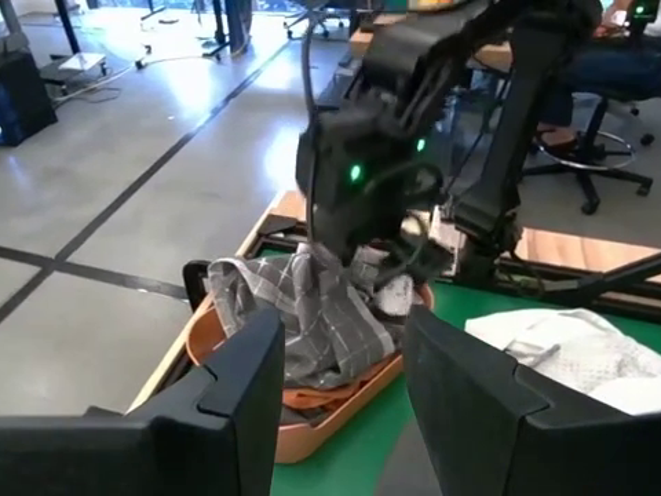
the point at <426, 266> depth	1.5 ft
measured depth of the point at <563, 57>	1.7 ft
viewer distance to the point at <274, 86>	12.1 ft
